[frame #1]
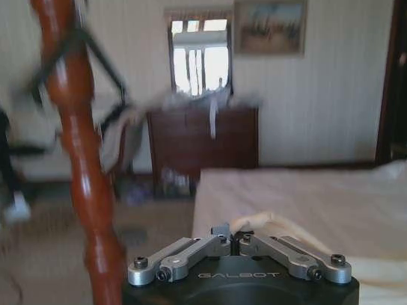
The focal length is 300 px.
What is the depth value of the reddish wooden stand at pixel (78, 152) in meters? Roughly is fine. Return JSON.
{"estimate_m": 0.5}

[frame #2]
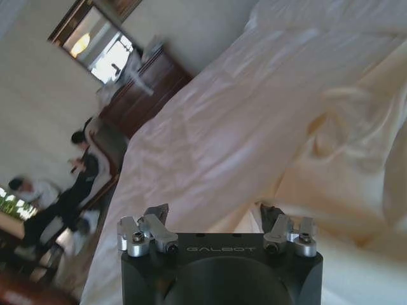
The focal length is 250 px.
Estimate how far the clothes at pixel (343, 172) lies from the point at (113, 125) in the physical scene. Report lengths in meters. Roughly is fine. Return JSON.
{"estimate_m": 3.1}

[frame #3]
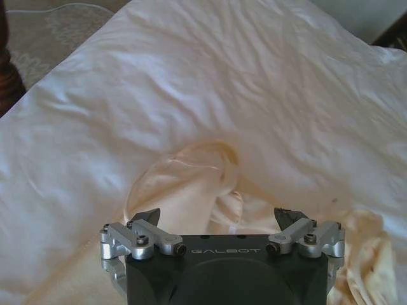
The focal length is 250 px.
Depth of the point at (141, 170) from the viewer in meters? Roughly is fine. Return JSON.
{"estimate_m": 0.4}

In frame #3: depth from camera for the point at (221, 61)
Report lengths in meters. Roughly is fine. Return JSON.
{"estimate_m": 0.6}

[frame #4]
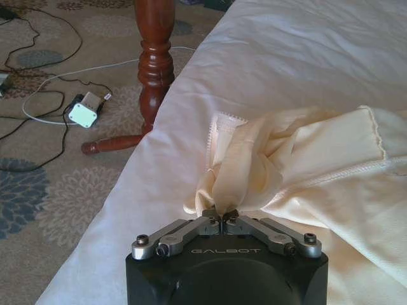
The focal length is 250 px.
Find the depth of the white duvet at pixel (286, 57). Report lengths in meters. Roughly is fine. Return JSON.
{"estimate_m": 0.5}

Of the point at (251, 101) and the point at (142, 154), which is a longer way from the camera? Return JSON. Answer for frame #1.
{"estimate": "point at (142, 154)"}

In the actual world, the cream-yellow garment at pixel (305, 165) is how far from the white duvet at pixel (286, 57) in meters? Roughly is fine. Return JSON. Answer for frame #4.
{"estimate_m": 0.3}

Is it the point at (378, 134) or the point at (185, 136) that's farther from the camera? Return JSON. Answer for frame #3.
{"estimate": "point at (378, 134)"}

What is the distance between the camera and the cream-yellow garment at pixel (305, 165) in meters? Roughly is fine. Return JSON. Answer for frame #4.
{"estimate_m": 0.2}

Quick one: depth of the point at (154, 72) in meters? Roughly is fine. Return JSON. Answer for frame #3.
{"estimate_m": 0.5}

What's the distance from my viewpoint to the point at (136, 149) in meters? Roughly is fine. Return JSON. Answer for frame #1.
{"estimate_m": 3.4}

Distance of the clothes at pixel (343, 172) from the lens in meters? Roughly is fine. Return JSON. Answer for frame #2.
{"estimate_m": 0.4}

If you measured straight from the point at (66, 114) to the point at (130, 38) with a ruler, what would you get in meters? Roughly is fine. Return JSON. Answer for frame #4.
{"estimate_m": 0.9}

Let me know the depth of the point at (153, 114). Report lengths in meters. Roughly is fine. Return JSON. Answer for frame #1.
{"estimate_m": 3.1}

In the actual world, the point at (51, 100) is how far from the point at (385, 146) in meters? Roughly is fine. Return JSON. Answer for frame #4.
{"estimate_m": 1.4}

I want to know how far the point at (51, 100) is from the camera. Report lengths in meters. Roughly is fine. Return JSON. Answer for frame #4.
{"estimate_m": 1.2}

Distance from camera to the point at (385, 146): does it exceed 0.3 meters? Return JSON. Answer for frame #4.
{"estimate": false}

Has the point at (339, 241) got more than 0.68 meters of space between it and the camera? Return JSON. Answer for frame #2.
{"estimate": false}

